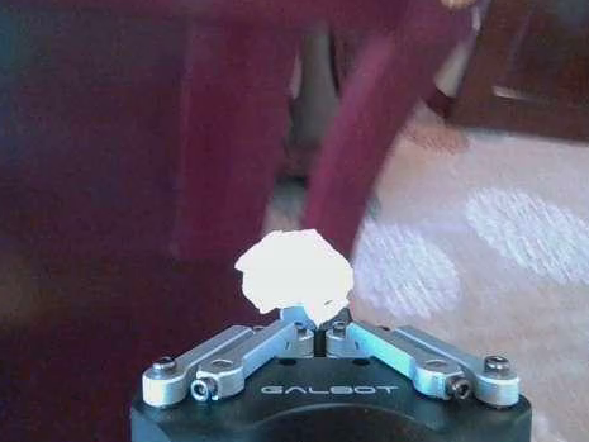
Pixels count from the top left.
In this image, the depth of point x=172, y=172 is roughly 87.9 cm.
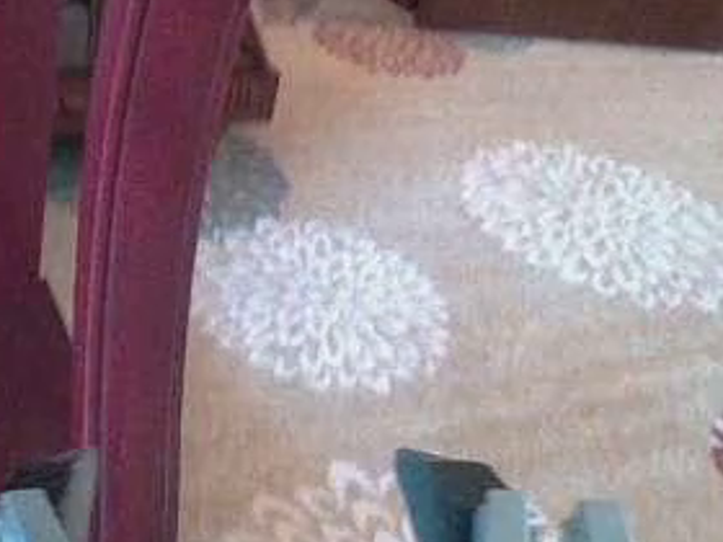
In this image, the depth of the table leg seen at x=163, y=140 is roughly 54.7 cm.
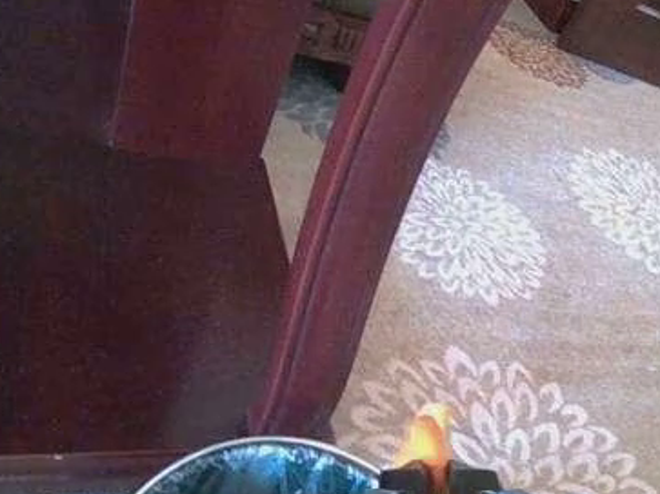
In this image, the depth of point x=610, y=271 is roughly 120.8 cm.
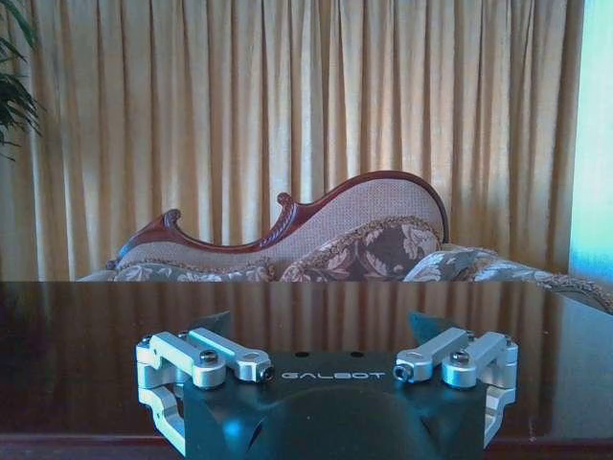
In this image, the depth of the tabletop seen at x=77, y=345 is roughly 41.9 cm.
